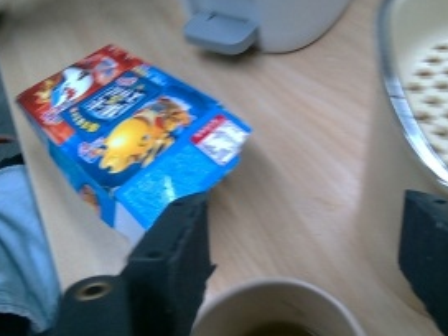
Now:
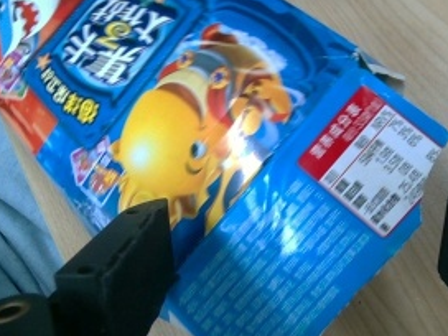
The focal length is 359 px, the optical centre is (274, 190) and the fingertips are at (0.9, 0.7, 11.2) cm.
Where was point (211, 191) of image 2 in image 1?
[148, 151]
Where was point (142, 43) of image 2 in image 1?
[128, 102]
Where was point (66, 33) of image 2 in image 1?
[89, 99]
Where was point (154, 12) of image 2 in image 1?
[136, 92]
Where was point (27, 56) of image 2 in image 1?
[65, 107]
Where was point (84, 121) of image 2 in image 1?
[90, 131]
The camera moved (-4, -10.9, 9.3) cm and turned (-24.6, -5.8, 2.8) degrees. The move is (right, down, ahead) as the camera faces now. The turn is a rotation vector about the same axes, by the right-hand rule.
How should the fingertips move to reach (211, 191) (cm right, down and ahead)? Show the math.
In image 1: (148, 151)
Lens distortion: small
Corrected for the turn = (148, 151) rotated by (24.6, 5.8, -2.8) degrees = (167, -13)
Disparity in y = -13 - 191 = -204 px
Pixels from centre = -13 - 190 = -203 px
Depth = (focal length * move down - pixels from centre * move ahead) / disparity = (359 * (-10.9) - (-203) * 9.3) / (-204) = (-3913.1 - (-1887.9)) / (-204) = -2025.2 / (-204) = 9.9 cm
Right of the camera = (x - centre x) * depth / focal length = (211 - 274) * 9.9 / 359 = -1.7 cm
Down from the camera = (y - centre y) * depth / focal length = (191 - 190) * 9.9 / 359 = 0.0 cm
Offset = (right, down, depth) - fingertips = (-1.7, 0.0, 9.9) - (0.9, 0.7, 11.2) = (-2.6, -0.7, -1.3) cm
Between the fingers? maybe
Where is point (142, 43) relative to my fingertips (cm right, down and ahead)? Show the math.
In image 1: (128, 102)
Lens distortion: small
Corrected for the turn = (128, 102) rotated by (24.6, 5.8, -2.8) degrees = (133, -77)
Disparity in y = -77 - 43 = -120 px
Pixels from centre = -77 - 190 = -267 px
Depth = (focal length * move down - pixels from centre * move ahead) / disparity = (359 * (-10.9) - (-267) * 9.3) / (-120) = (-3913.1 - (-2483.1)) / (-120) = -1430 / (-120) = 11.9 cm
Right of the camera = (x - centre x) * depth / focal length = (142 - 274) * 11.9 / 359 = -4.4 cm
Down from the camera = (y - centre y) * depth / focal length = (43 - 190) * 11.9 / 359 = -4.9 cm
Offset = (right, down, depth) - fingertips = (-4.4, -4.9, 11.9) - (0.9, 0.7, 11.2) = (-5.3, -5.6, 0.7) cm
Between the fingers? no
